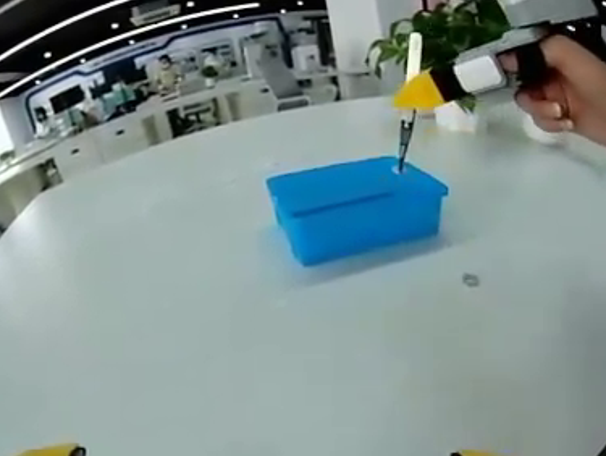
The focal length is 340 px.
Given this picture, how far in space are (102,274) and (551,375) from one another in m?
0.471

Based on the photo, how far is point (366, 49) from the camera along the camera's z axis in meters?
2.711

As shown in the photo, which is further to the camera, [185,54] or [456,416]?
[185,54]

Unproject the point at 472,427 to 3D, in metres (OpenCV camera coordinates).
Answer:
(0.108, 0.115, 0.164)

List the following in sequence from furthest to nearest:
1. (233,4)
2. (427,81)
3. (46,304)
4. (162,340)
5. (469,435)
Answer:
(233,4), (46,304), (162,340), (427,81), (469,435)

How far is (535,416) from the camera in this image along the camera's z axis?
0.520 ft

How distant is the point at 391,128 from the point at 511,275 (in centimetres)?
54.5

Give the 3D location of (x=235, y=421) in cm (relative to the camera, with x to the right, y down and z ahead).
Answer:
(-4.2, 12.2, 18.9)

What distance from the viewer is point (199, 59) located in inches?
182.48

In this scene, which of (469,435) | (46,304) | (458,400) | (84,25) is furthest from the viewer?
(84,25)

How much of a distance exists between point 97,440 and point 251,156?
582 mm

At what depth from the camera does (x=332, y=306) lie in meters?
0.274

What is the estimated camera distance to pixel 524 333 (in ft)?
0.718

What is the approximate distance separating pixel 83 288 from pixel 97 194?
40.0 cm

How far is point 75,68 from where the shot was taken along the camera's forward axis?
13.215ft

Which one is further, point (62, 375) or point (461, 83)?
point (62, 375)

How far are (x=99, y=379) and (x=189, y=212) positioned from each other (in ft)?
0.955

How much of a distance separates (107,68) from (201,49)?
4.789 ft

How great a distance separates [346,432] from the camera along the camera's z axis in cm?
17.6

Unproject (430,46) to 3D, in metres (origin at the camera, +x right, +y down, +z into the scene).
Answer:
(0.272, -0.393, 0.616)

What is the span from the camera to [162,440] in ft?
0.580

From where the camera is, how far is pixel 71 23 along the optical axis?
133.03 inches

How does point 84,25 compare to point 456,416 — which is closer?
point 456,416
